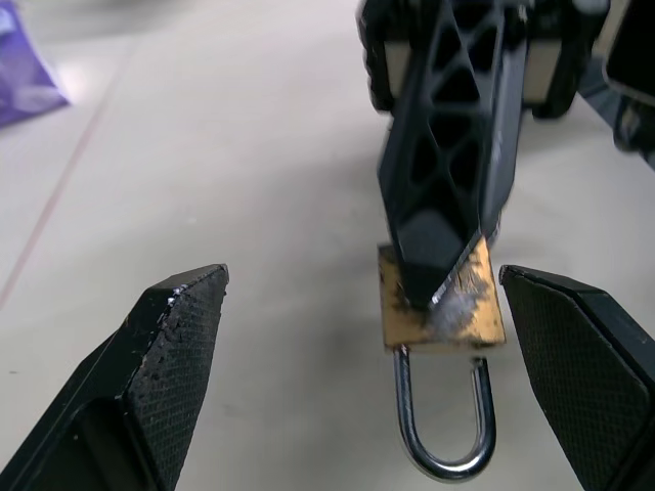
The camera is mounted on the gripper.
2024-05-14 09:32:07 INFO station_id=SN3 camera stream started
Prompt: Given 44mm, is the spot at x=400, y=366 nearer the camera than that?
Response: No

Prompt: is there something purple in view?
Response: yes, at the upper left

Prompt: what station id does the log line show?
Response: the station id in the log is SN3.

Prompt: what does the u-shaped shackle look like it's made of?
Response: shiny silvery metal

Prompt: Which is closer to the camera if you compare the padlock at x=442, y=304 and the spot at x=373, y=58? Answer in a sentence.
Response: Pretty sure it's the padlock at x=442, y=304.

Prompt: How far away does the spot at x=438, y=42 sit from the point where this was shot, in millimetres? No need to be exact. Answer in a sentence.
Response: The camera is 98mm from the spot at x=438, y=42.

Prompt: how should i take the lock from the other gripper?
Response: close the fingers gently around its body and get a firm hold before the other gripper lets go.

